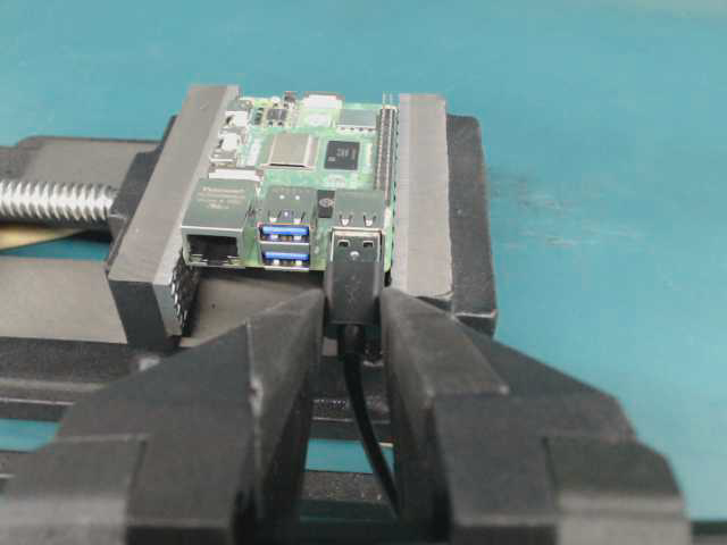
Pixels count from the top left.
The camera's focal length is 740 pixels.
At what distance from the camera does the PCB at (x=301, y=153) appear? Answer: 234 millimetres
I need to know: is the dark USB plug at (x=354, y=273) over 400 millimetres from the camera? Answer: no
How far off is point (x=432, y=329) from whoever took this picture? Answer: 115 millimetres
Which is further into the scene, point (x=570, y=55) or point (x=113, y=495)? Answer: point (x=570, y=55)
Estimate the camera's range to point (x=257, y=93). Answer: 379 millimetres
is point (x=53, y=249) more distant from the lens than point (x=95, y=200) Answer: yes
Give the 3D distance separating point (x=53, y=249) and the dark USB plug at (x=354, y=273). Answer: 169 millimetres
